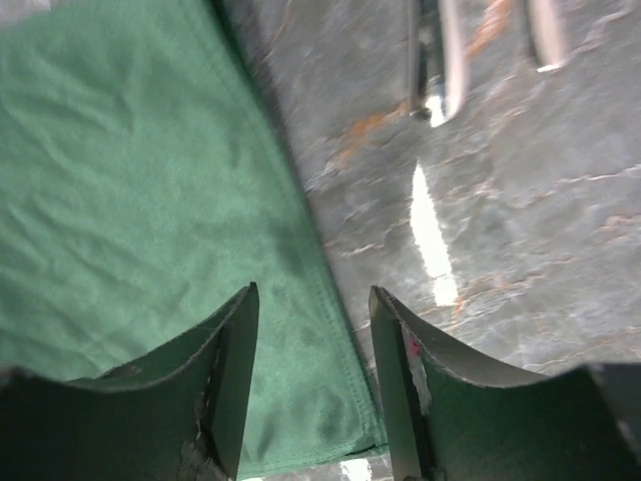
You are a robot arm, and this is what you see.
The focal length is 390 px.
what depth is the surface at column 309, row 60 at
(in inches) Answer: about 5.6 inches
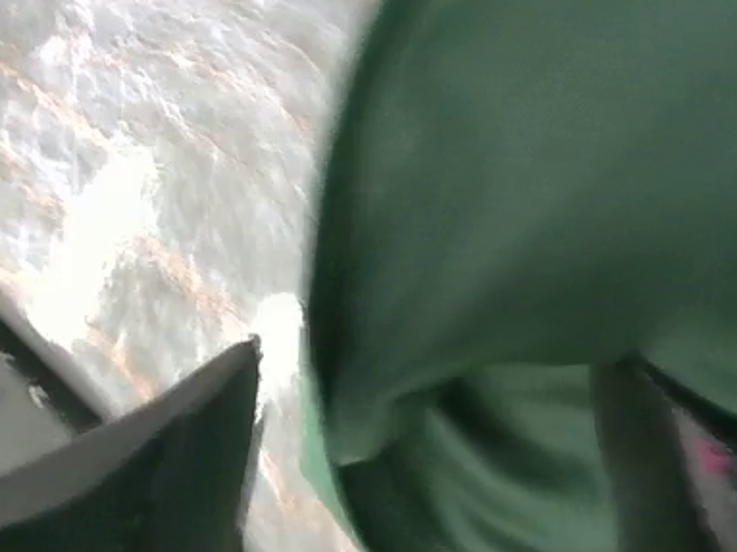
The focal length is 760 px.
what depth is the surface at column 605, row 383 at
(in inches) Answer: about 5.3 inches
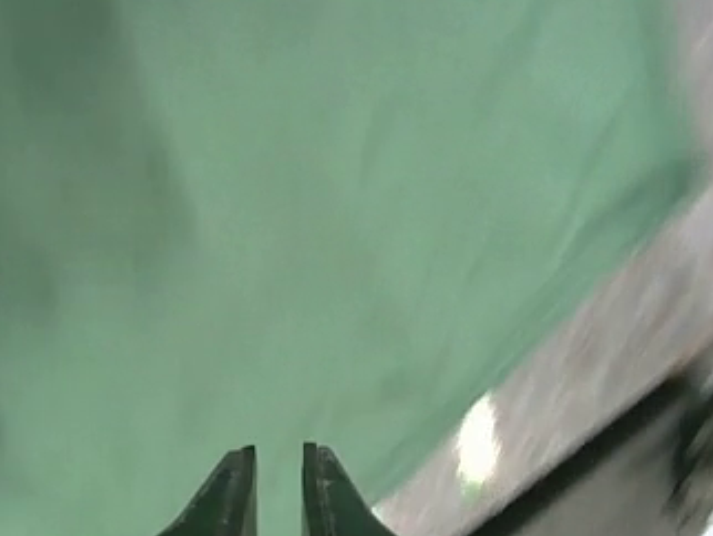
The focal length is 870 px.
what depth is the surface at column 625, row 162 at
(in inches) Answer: about 11.8 inches
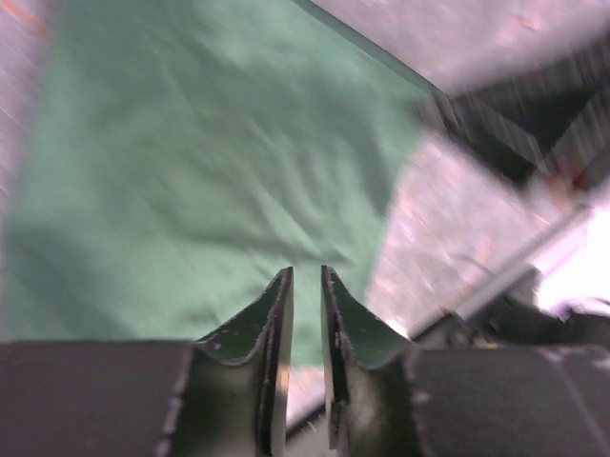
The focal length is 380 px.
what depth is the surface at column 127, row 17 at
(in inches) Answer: about 7.1 inches
